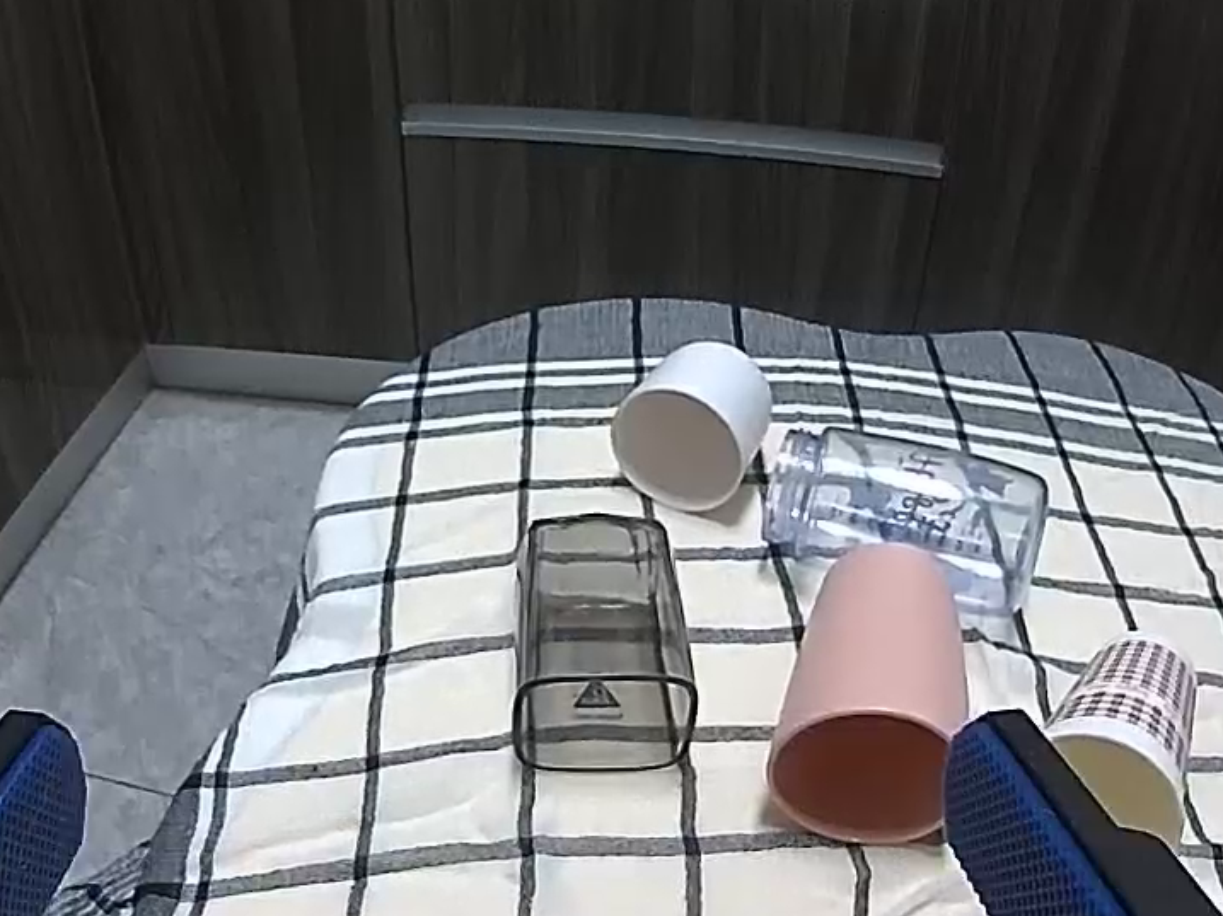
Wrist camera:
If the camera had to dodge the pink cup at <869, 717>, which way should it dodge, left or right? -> Left.
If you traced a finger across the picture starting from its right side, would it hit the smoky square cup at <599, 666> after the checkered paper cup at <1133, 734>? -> Yes.
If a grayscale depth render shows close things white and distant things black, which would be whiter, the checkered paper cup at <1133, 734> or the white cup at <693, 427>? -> The checkered paper cup.
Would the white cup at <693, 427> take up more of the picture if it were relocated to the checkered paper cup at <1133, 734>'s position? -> Yes.
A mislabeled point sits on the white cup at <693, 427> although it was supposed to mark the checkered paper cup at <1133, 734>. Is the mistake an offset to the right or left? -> Left.
